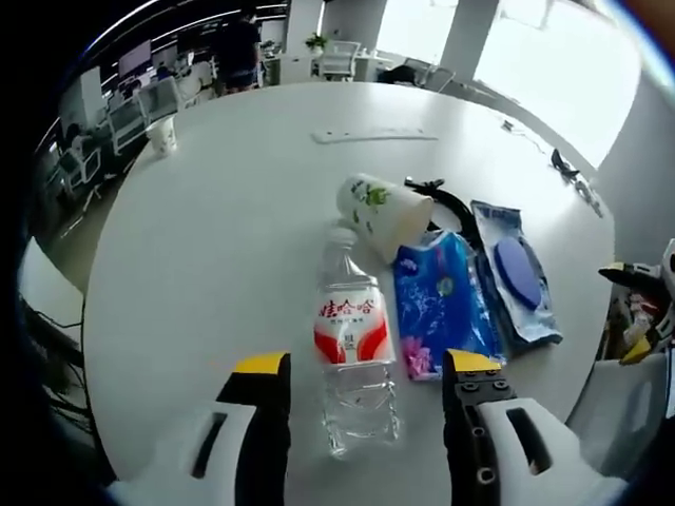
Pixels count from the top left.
Q: Is a small rightward camera yaw a good way to centre the small blue packet seen at (x=441, y=310)?
A) no B) yes
A: B
Q: If a ripple spread out evenly in all directions from the camera, which object would it pass second, the small blue packet seen at (x=441, y=310) or the small bottle seen at (x=352, y=339)?
A) the small blue packet B) the small bottle
A: A
Q: Moving straight at a fixed speed, which of the paper cup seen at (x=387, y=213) or the small bottle seen at (x=352, y=339) would take the camera fewer seconds to touch?
A) the paper cup B) the small bottle
A: B
